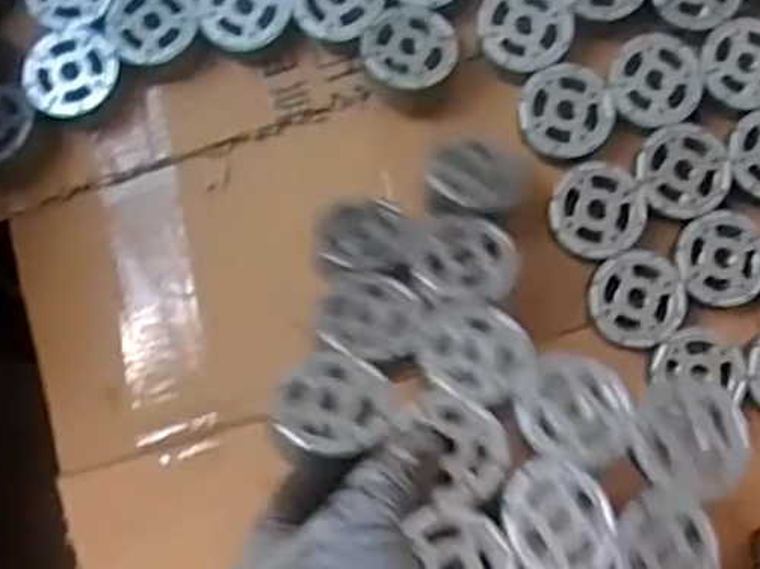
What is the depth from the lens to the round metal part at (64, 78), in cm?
48.8
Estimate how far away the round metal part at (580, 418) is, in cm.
40.0
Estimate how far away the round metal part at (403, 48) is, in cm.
47.8
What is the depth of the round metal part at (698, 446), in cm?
40.3
